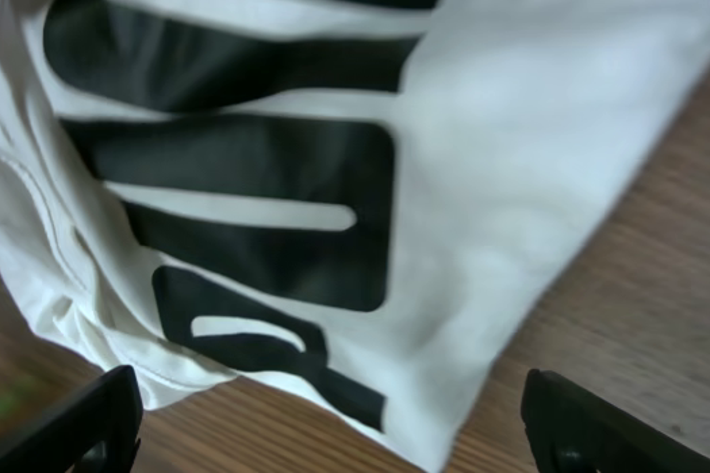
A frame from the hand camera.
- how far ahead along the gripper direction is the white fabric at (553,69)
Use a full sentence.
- Along the tool axis, the white fabric at (553,69) sits beyond the tool tip by 5.6 centimetres.
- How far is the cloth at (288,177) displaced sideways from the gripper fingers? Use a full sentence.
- The side-to-side move that centers the gripper on the cloth at (288,177) is 1.9 centimetres to the left.
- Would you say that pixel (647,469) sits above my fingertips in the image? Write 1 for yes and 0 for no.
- 0.
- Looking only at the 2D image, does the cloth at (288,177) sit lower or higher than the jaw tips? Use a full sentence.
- The cloth at (288,177) is higher in the 2D image.
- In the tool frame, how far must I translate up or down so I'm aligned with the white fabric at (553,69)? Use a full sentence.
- The TCP, moving up or down in the gripper frame to center on the white fabric at (553,69), needs to go 6.1 centimetres up.
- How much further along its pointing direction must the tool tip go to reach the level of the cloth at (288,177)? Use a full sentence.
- The forward distance from the fingertips along the gripper's axis to the cloth at (288,177) is 7.6 centimetres.
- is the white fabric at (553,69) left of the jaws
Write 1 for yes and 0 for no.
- 0
